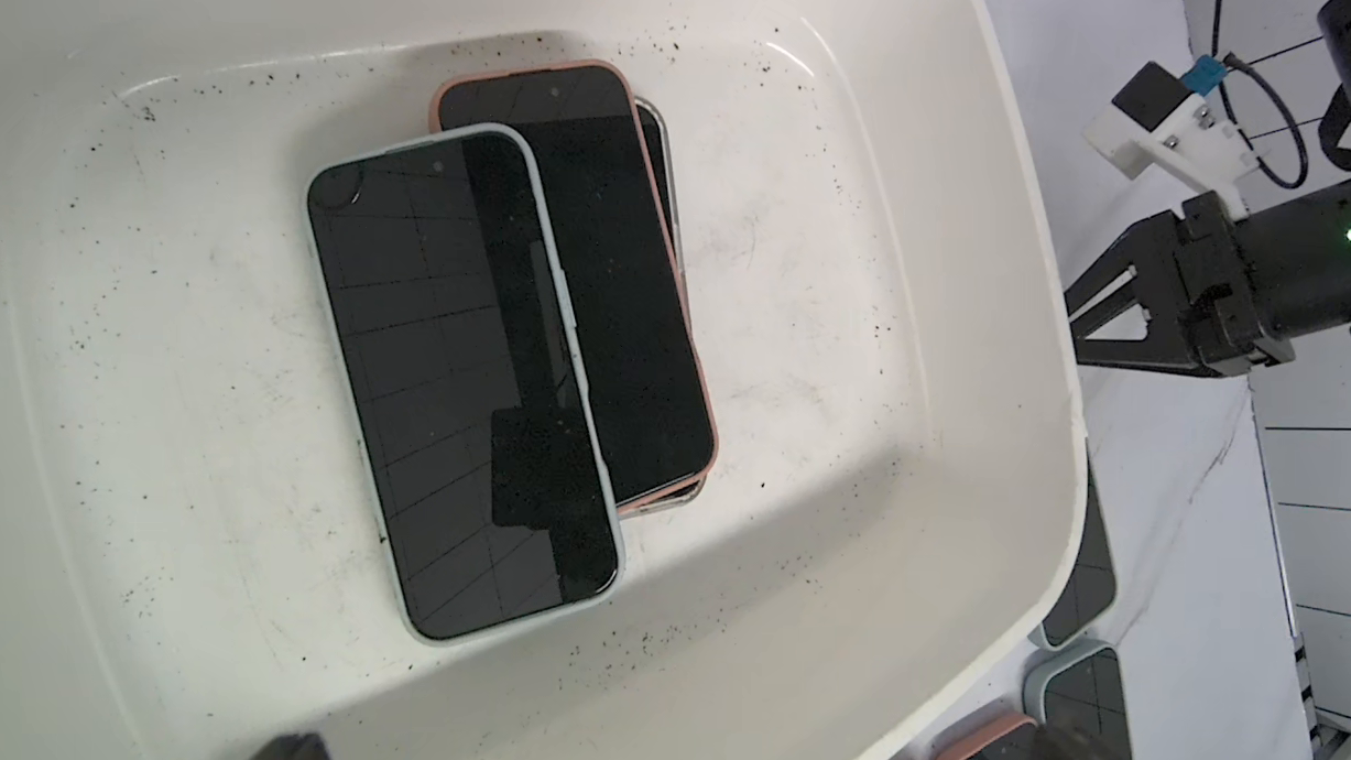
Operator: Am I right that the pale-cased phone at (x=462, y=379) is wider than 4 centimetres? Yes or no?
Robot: yes
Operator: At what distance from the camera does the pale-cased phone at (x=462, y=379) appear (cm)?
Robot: about 24.1 centimetres
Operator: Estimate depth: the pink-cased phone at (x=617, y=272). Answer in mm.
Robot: about 267 millimetres
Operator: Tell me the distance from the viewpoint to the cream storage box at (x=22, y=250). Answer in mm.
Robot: about 202 millimetres
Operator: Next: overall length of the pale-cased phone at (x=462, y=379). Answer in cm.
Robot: about 14.9 centimetres
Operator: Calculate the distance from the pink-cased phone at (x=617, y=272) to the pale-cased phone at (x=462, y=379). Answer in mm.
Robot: about 65 millimetres
